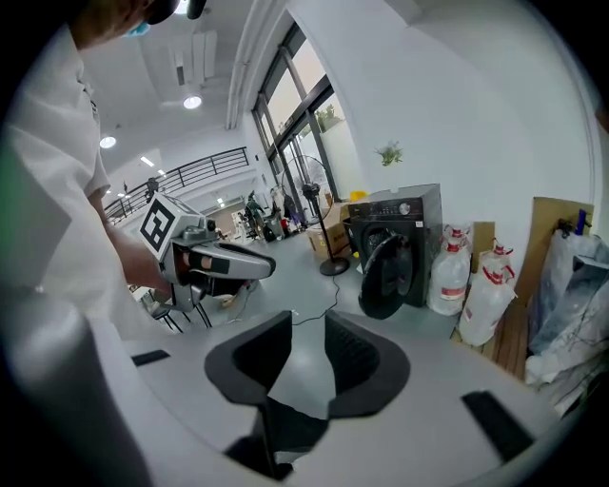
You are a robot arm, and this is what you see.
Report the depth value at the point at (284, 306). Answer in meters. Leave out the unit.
1.506
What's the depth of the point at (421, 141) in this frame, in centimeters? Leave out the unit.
91.4
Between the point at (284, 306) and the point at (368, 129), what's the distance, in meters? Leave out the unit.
2.173
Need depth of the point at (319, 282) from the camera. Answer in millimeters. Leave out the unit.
1723
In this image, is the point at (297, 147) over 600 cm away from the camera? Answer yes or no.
no
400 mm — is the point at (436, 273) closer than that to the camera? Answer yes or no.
no
